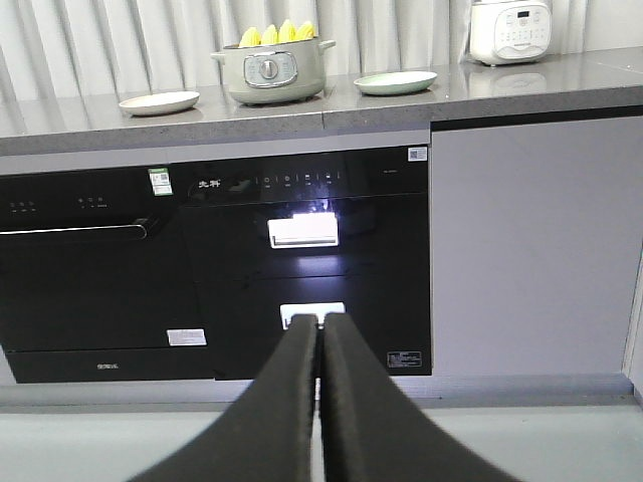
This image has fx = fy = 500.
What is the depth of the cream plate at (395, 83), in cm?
111.2
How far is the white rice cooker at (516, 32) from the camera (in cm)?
129.4
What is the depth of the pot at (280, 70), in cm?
119.5
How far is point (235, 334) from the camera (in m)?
1.358
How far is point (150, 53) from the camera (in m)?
1.636
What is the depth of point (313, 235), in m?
1.197
